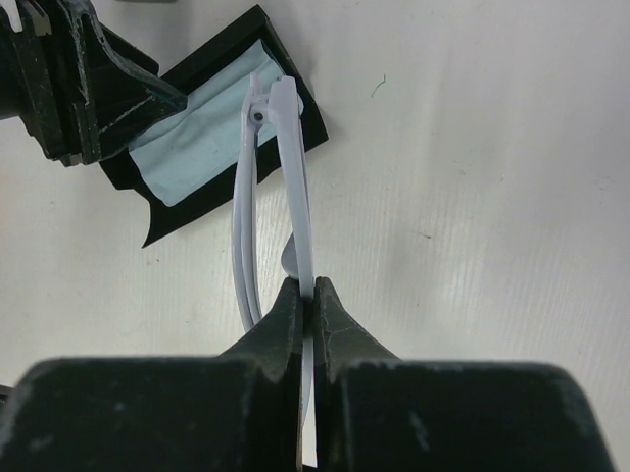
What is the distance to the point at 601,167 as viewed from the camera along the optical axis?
0.836 feet

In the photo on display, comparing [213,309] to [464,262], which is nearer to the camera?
[464,262]

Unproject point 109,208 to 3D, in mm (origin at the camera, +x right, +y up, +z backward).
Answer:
(-174, 23, -337)

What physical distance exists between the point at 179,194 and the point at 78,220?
4.27 inches

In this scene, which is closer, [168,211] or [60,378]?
[60,378]

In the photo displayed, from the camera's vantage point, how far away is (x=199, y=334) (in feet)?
1.10

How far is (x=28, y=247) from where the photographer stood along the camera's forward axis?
0.36 meters

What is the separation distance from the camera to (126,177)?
0.31 m

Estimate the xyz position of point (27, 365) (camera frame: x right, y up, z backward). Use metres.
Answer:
(-0.278, -0.125, -0.379)

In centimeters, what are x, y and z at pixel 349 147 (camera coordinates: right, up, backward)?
(2.5, 6.4, -28.8)

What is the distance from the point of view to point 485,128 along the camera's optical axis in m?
0.27

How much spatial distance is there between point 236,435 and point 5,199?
16.92 inches

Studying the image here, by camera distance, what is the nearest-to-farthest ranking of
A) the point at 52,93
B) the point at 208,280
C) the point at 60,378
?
the point at 60,378 < the point at 52,93 < the point at 208,280

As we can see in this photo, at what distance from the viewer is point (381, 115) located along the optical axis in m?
0.28

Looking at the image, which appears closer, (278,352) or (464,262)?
(278,352)

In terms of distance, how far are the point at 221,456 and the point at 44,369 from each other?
0.02 metres

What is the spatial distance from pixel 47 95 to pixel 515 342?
32.3cm

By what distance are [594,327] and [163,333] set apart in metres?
0.33

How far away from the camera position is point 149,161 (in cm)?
31.1

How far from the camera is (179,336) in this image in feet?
1.11

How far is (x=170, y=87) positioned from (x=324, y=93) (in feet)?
0.35

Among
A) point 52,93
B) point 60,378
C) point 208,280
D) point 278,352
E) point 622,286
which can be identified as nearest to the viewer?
point 60,378

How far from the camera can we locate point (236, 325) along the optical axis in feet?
1.07
